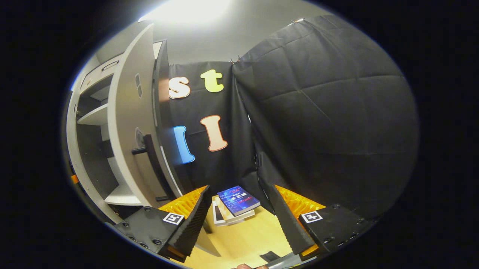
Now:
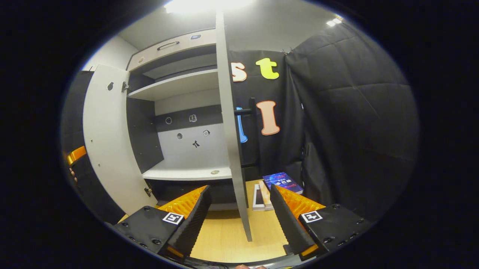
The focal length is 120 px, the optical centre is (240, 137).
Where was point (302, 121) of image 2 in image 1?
[250, 132]
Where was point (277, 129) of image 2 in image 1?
[225, 143]
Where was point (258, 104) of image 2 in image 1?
[202, 120]
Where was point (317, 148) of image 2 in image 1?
[270, 156]
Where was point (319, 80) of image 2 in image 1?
[264, 88]
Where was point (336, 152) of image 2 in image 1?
[290, 159]
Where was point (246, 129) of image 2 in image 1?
[192, 148]
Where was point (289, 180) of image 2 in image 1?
[244, 193]
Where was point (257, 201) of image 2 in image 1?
[217, 218]
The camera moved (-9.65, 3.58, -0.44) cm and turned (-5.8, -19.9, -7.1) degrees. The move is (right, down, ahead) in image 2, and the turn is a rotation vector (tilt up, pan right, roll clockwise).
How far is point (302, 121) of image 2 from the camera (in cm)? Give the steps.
In image 1: (250, 132)
Lens distortion: too large to triangulate
Depth ≈ 92.4 cm
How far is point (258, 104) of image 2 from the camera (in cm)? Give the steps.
In image 1: (202, 120)
Lens distortion: too large to triangulate
Depth ≈ 90.9 cm
